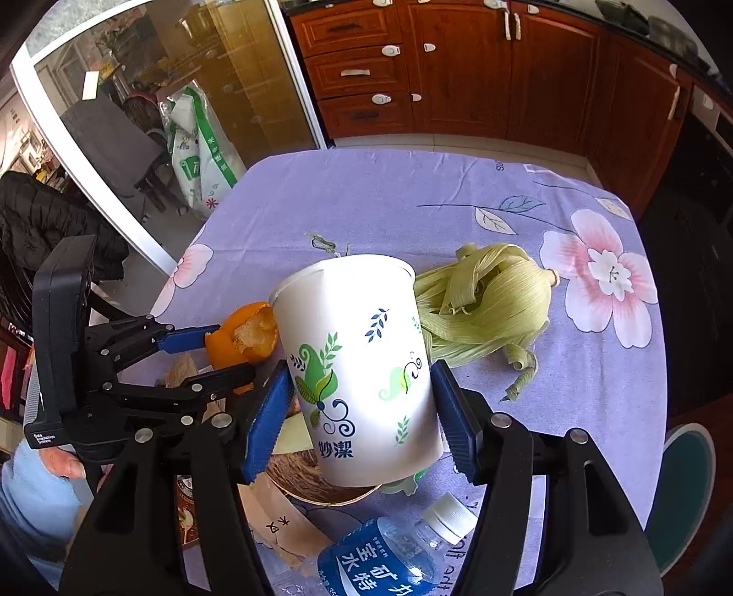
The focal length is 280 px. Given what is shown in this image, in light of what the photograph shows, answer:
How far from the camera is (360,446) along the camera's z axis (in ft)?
0.293

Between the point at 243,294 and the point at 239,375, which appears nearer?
the point at 239,375

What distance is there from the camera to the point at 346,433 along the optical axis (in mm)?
91

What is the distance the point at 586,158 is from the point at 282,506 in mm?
1499

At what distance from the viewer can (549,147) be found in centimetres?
92.0

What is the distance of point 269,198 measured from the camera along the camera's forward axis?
0.351 meters

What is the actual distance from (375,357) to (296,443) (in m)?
0.120

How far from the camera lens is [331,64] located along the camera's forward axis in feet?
2.813

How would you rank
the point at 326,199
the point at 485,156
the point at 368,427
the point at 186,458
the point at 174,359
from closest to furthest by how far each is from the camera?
the point at 186,458, the point at 368,427, the point at 174,359, the point at 326,199, the point at 485,156

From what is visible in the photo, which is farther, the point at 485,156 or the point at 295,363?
the point at 485,156

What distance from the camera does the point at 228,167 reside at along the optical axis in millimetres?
847

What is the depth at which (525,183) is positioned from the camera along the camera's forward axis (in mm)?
282

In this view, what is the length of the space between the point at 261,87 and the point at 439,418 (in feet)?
3.612

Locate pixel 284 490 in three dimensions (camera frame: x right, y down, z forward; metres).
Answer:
(-0.048, 0.119, 0.137)

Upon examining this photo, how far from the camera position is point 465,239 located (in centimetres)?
25.5

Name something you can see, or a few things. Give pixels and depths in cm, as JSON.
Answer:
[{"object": "paper cup", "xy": [361, 372], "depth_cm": 9.3}]

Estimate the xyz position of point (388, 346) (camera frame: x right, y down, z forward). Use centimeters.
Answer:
(0.9, 1.8, 9.7)

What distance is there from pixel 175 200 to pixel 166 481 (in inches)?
66.13
